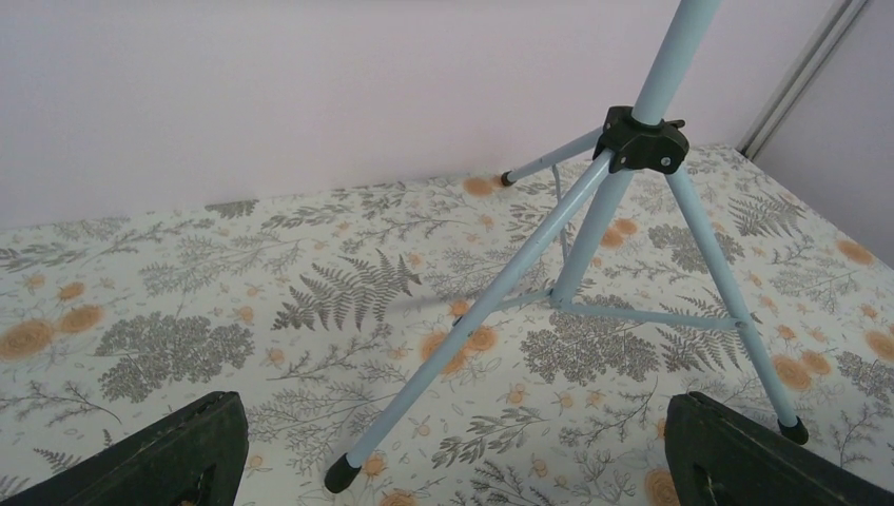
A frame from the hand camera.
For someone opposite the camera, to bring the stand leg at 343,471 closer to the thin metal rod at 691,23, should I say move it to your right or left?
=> Left
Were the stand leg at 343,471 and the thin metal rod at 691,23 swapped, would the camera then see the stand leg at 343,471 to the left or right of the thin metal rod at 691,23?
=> Right
